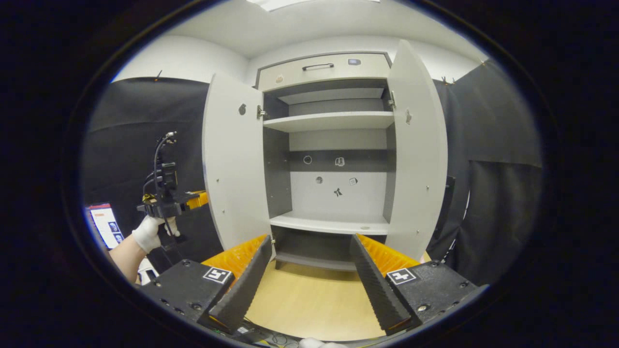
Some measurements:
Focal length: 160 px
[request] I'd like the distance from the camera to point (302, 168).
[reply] 921 millimeters
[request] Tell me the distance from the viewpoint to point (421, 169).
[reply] 263 millimeters
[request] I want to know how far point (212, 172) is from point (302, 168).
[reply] 600 millimeters
